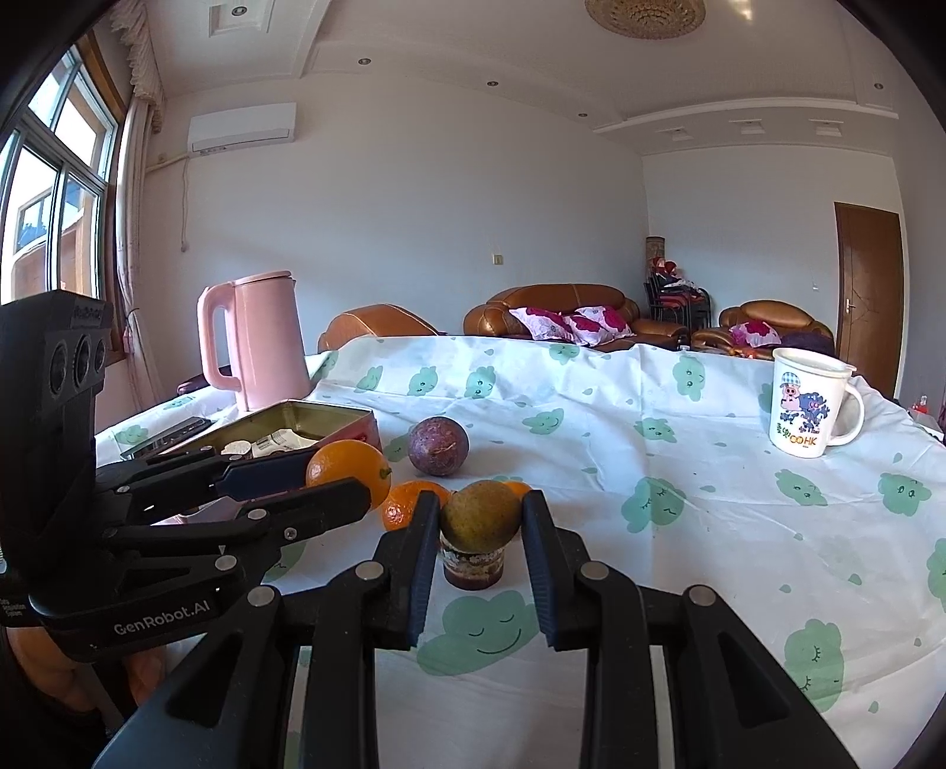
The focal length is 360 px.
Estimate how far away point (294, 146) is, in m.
1.851
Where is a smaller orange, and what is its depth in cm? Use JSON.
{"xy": [340, 460], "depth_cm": 14.7}
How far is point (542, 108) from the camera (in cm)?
276.8
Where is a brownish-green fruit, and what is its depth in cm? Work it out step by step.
Location: (480, 516)
Opposite edges: (480, 481), (480, 553)
Apparent span = 553 − 481 = 72 px
Actual span ≈ 2.4 cm
Depth = focal length × actual span ÷ apparent span = 360 × 2.4 ÷ 72 = 12.0 cm
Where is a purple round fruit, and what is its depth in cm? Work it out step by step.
Location: (438, 444)
Opposite edges: (408, 446), (469, 446)
Apparent span = 469 − 408 = 61 px
Actual span ≈ 4.9 cm
Depth = focal length × actual span ÷ apparent span = 360 × 4.9 ÷ 61 = 28.9 cm
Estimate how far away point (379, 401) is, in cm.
49.9
